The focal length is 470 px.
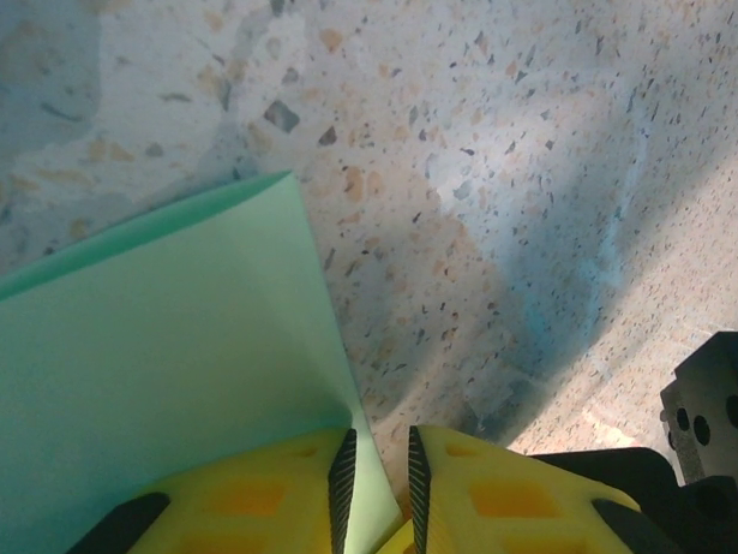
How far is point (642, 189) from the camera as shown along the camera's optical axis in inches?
5.48

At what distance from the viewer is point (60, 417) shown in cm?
5.3

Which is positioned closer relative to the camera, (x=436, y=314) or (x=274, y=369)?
(x=274, y=369)

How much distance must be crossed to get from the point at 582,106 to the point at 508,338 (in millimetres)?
58

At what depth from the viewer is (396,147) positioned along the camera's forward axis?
0.241 ft

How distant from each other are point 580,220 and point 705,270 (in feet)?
0.478

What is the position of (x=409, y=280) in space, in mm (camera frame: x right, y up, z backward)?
(8, -1, -88)

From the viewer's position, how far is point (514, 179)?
0.096 m

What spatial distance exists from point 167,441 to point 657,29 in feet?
0.446

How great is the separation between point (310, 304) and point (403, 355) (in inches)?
1.20

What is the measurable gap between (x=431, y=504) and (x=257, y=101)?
0.058m

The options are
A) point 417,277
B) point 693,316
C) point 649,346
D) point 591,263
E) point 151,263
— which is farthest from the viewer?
point 693,316

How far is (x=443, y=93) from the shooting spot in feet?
0.247

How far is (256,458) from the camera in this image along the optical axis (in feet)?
0.241

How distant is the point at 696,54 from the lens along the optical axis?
5.08 inches

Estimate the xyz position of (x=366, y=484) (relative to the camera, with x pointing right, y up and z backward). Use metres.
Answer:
(0.000, -0.045, -0.102)

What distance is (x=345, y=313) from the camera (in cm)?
8.0

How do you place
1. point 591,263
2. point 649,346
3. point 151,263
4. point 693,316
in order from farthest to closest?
point 693,316
point 649,346
point 591,263
point 151,263

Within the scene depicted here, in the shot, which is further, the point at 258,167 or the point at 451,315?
the point at 451,315

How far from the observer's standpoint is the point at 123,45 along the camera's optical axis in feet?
0.153

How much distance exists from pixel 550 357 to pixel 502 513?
3.52 inches

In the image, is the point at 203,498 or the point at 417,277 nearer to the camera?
the point at 203,498

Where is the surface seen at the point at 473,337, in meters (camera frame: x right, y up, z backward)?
(0.024, -0.014, -0.109)
